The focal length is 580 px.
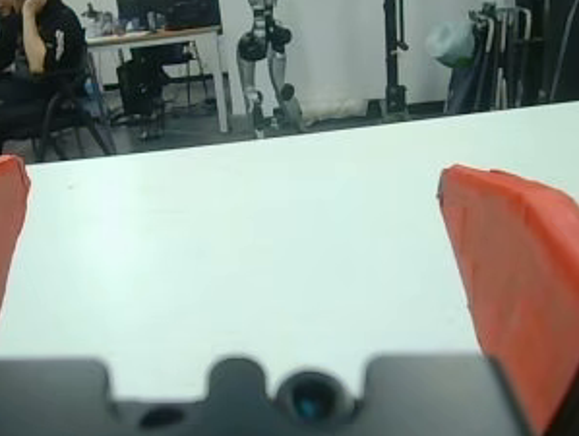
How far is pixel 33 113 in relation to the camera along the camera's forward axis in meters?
2.76

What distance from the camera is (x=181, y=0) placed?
3.50m

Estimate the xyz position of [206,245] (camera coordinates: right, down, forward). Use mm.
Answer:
(-63, 20, 434)

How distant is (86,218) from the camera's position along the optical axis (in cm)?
53.1

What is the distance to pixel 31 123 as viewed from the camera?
2.77 metres

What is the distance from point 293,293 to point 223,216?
167mm

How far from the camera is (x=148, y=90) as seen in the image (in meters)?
3.77

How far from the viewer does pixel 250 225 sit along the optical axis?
0.46 meters

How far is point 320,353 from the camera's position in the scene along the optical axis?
0.28 metres

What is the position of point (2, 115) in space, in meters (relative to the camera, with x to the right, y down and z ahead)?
(-1.386, -0.498, 2.717)

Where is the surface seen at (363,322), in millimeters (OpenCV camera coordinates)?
(38, 54, 306)

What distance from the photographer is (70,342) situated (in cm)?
31.8

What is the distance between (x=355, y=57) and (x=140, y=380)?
3.01 meters

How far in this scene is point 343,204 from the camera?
491 millimetres
